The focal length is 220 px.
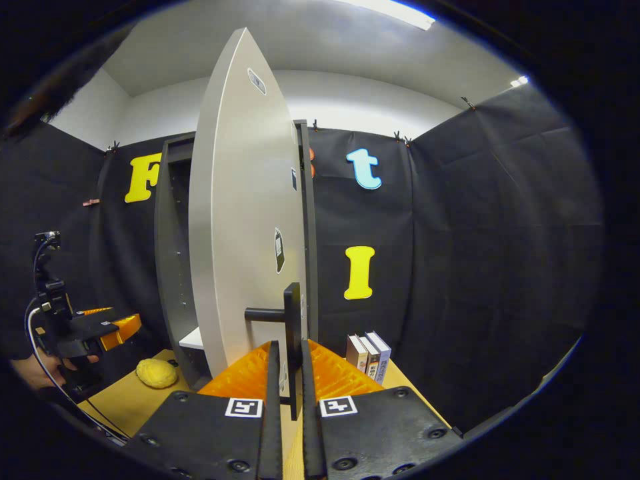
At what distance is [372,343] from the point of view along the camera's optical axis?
570 millimetres

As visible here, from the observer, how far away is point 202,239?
0.320ft

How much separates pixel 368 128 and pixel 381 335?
4.316 feet

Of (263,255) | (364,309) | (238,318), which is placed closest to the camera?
(238,318)

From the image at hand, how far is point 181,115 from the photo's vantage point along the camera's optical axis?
899 millimetres

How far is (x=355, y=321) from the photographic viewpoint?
37.69 inches

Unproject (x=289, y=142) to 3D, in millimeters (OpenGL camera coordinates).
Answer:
(-46, 186, -319)

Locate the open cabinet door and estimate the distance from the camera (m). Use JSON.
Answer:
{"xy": [242, 220], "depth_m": 0.138}

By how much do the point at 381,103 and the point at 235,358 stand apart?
1.66 metres

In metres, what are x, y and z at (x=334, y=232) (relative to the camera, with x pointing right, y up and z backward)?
(0.066, 0.039, -0.962)

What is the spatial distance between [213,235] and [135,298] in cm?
108.8

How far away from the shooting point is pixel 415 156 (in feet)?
3.46

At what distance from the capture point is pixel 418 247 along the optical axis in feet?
3.28

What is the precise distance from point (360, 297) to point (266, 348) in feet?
2.98

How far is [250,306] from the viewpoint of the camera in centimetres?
13.7

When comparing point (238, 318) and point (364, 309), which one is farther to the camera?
point (364, 309)

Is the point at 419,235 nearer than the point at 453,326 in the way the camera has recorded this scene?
No

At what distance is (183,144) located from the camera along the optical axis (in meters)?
0.38
